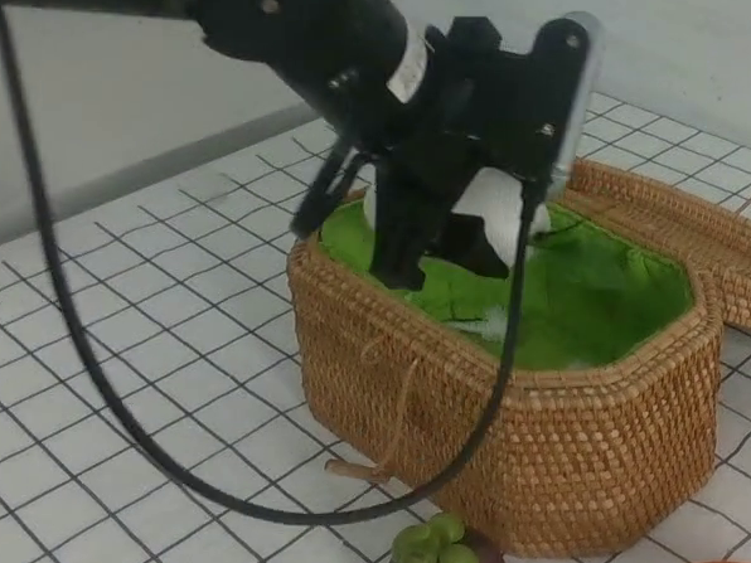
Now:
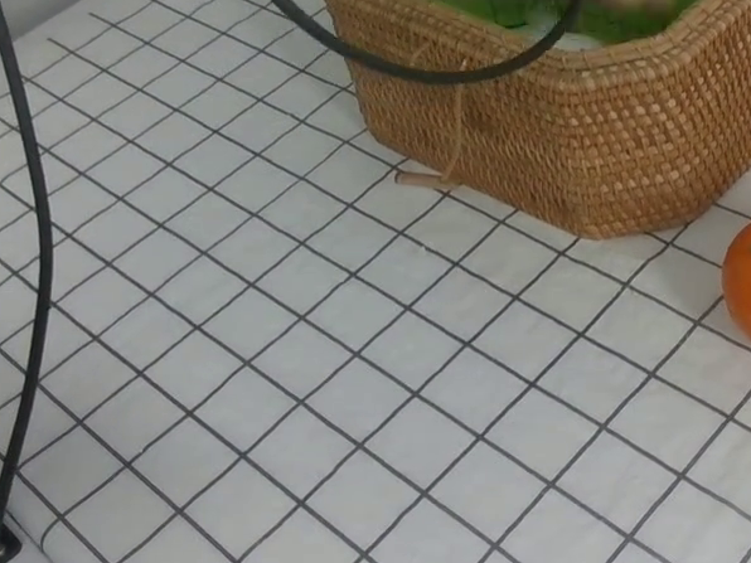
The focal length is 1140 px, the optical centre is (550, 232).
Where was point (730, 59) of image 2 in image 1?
[676, 396]
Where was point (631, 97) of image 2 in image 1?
[576, 423]
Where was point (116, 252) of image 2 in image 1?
[22, 500]
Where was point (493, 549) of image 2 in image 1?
out of view
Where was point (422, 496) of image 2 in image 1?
out of view
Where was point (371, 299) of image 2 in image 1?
out of view
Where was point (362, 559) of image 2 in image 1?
out of view
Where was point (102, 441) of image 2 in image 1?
out of view
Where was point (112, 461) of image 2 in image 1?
out of view
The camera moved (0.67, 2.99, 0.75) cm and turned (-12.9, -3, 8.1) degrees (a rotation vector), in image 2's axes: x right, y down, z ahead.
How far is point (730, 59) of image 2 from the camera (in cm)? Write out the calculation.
Same point in image 1: (676, 396)
Lens distortion: small
Corrected for the turn = (676, 396) rotated by (12.9, 3, -8.1) degrees = (740, 115)
Parallax in y = 115 - 59 = 56 px
Pixels from centre = 115 - 232 = -117 px
Depth = (focal length · move down - pixels from centre · move ahead) / parallax = (1140 · 2.99 - (-117) · 0.75) / 56 = (3408.6 - (-87.75)) / 56 = 3496.35 / 56 = 62.4 cm
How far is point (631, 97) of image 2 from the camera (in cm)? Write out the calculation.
Same point in image 1: (576, 423)
Lens distortion: small
Corrected for the turn = (576, 423) rotated by (12.9, 3, -8.1) degrees = (644, 156)
Parallax in y = 156 - 97 = 59 px
Pixels from centre = 156 - 232 = -76 px
Depth = (focal length · move down - pixels from centre · move ahead) / parallax = (1140 · 2.99 - (-76) · 0.75) / 59 = (3408.6 - (-57)) / 59 = 3465.6 / 59 = 58.7 cm
